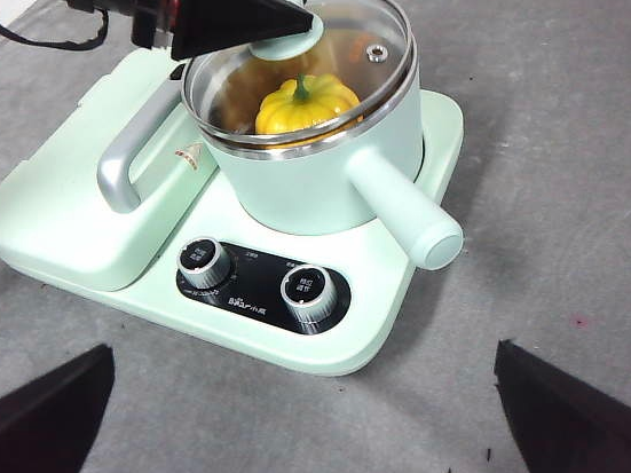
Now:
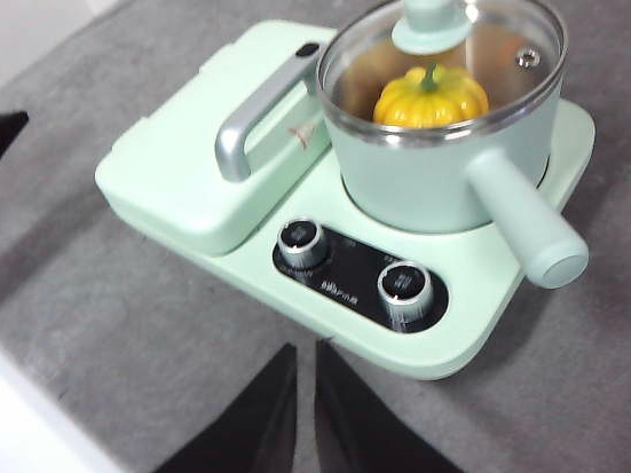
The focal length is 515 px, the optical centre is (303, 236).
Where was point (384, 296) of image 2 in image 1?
[289, 301]
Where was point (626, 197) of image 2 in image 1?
[501, 172]
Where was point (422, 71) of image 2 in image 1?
[293, 82]
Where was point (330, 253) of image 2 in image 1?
[233, 269]
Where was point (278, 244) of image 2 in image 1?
[180, 268]
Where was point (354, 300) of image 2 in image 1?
[262, 311]
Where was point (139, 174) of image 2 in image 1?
[23, 219]
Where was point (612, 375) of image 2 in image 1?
[509, 338]
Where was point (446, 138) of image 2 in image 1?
[323, 142]
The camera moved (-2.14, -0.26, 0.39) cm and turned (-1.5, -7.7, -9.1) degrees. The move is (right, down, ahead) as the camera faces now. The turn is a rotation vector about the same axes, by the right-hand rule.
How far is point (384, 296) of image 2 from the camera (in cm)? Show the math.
In image 1: (289, 301)
Lens distortion: small
Without the rotation = (289, 301) rotated by (1.5, 7.7, 9.1) degrees = (349, 290)
Shift in x = 349 − 384 = -35 px
Pixels from centre = 349 − 303 = 46 px
Depth = (focal length × move right − pixels from centre × move ahead) / shift = (515 × (-2.14) − 46 × 0.39) / (-35) = (-1102.1 − 17.94) / (-35) = -1120.04 / (-35) = 32.0 cm
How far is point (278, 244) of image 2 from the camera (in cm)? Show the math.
In image 1: (180, 268)
Lens distortion: small
Without the rotation = (180, 268) rotated by (1.5, 7.7, 9.1) degrees = (249, 240)
Shift in x = 249 − 278 = -29 px
Pixels from centre = 249 − 303 = -54 px
Depth = (focal length × move right − pixels from centre × move ahead) / shift = (515 × (-2.14) − (-54) × 0.39) / (-29) = (-1102.1 − (-21.06)) / (-29) = -1081.04 / (-29) = 37.3 cm
